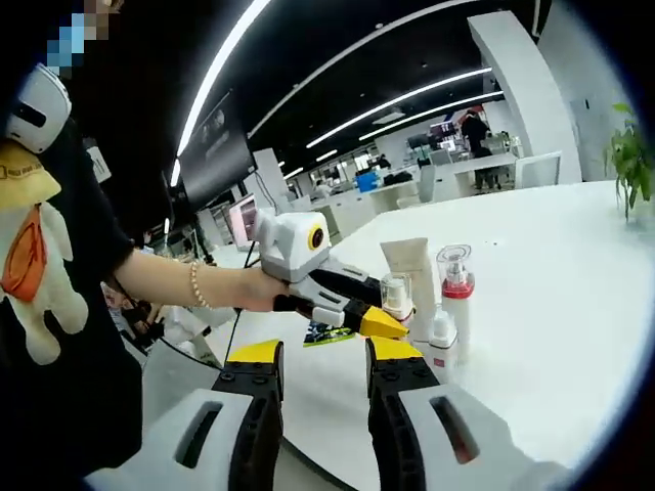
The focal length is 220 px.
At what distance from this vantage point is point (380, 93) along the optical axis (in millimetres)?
3621

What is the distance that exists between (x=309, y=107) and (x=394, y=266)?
14.278 feet

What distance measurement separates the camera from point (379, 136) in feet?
17.355

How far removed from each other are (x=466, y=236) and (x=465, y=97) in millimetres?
5821

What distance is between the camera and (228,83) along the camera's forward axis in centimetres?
203.8

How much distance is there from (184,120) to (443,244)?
10.581ft

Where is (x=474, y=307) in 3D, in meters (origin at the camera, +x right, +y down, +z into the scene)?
(0.272, 0.111, 0.314)

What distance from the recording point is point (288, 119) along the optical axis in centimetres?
382.1

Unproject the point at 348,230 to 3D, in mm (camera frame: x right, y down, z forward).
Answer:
(366, -239, 3253)

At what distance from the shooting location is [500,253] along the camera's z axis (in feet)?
1.333

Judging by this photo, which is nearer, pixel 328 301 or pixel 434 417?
pixel 434 417

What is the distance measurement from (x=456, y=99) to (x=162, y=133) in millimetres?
6334

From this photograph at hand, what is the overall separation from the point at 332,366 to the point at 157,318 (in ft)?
6.287

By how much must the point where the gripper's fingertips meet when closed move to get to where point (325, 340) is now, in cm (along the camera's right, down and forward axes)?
(-0.8, 13.6, 28.6)

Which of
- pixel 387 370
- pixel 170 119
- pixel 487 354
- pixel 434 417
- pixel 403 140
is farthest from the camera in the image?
pixel 403 140

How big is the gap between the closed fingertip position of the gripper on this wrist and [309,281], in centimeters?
12.0

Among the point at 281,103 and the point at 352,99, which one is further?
the point at 352,99

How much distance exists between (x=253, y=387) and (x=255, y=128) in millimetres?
4403

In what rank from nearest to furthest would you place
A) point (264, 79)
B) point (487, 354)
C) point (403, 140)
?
point (487, 354) < point (264, 79) < point (403, 140)

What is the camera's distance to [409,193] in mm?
2622

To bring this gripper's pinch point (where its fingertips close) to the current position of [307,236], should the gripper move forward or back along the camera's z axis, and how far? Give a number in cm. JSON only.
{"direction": "forward", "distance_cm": 10.1}

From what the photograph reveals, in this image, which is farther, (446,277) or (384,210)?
(384,210)

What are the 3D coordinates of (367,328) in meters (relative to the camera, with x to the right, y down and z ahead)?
(0.044, 0.083, 0.203)

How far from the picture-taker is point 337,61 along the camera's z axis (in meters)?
2.298

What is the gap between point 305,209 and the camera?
13.158 feet

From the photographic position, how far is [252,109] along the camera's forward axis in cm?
294.8

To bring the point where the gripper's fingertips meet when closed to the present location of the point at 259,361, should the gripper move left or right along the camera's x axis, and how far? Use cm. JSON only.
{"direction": "left", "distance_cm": 4.0}
